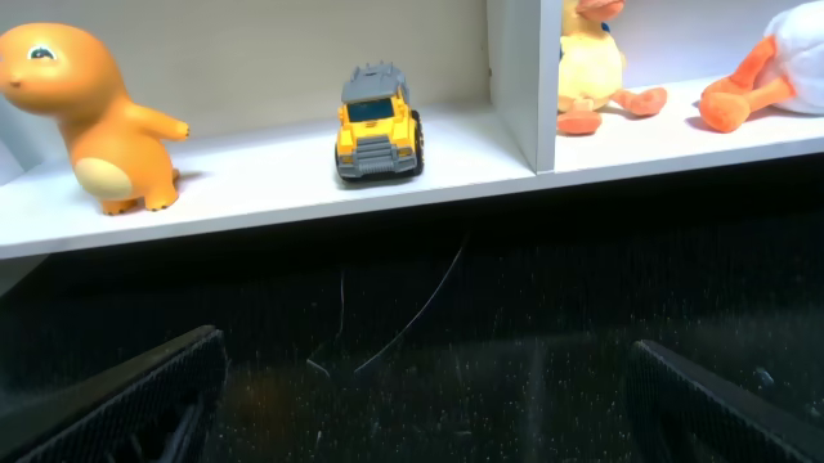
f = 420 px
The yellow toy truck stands 69 millimeters high.
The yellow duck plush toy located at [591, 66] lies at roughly 332 millimeters from the camera.
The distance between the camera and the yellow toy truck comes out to 282 millimeters.
